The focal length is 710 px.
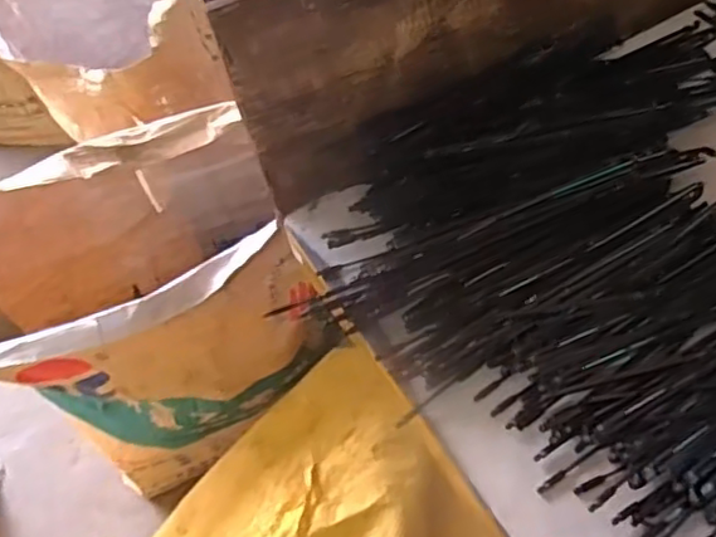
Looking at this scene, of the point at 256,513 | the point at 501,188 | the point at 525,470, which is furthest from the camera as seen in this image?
the point at 256,513

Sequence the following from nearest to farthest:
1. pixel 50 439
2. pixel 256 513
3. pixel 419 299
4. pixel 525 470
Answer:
pixel 525 470 < pixel 419 299 < pixel 256 513 < pixel 50 439

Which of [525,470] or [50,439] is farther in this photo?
[50,439]

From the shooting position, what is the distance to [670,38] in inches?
21.62

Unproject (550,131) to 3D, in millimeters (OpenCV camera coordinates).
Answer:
(133, -95, 466)

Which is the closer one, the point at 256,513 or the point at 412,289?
the point at 412,289

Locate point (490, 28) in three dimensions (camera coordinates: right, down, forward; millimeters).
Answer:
(97, -176, 492)

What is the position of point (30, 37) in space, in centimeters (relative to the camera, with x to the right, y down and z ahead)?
(-49.1, -35.9, 112.3)

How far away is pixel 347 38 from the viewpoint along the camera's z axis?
42.8 centimetres

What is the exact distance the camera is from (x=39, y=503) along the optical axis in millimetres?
1235

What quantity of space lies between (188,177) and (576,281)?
60.1 centimetres

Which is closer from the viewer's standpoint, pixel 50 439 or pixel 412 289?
pixel 412 289

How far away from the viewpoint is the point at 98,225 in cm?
89.0

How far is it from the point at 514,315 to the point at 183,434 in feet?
1.897

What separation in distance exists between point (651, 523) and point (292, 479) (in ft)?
1.272

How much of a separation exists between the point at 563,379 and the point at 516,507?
7.3 cm

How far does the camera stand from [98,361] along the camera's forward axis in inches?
28.44

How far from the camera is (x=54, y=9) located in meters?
1.120

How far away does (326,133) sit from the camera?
0.471 meters

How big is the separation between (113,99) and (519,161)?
559mm

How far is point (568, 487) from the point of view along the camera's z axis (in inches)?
14.52

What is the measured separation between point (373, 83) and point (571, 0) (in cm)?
17.9

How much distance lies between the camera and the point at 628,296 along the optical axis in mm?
407
